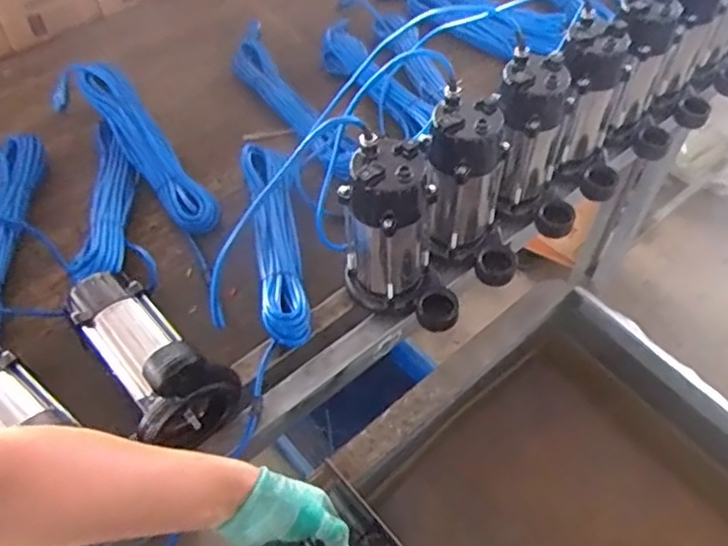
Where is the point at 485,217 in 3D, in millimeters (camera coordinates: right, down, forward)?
(171, -78, 869)

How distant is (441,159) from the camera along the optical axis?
0.758 m

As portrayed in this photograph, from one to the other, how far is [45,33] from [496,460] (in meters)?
1.105

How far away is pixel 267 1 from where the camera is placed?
4.242 ft

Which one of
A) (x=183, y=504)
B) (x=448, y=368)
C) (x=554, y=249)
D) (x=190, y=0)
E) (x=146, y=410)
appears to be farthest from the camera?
(x=554, y=249)

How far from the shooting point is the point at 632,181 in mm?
1371

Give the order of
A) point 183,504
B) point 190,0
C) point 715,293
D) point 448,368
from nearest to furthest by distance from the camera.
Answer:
point 183,504, point 448,368, point 190,0, point 715,293

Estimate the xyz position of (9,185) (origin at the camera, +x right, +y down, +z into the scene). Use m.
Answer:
(-0.515, -0.128, 0.950)

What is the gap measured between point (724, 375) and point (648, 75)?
0.986 meters

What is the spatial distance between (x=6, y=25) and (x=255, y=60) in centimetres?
44.2

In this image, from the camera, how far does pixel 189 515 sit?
0.550m

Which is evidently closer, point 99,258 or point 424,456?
point 99,258

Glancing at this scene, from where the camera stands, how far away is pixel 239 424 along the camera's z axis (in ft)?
2.485

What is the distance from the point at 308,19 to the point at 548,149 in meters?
0.676

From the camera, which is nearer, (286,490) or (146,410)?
(286,490)

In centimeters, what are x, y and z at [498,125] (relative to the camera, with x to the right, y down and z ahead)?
(16.5, -18.0, 75.4)

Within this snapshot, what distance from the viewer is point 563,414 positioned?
3.231 ft

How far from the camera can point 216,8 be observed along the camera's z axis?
1.262 metres

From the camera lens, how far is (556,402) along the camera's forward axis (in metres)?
0.994

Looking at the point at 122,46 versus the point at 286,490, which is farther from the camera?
the point at 122,46

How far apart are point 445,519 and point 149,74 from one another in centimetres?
99.3

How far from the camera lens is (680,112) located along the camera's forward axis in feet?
3.468

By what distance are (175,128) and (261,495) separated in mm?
745
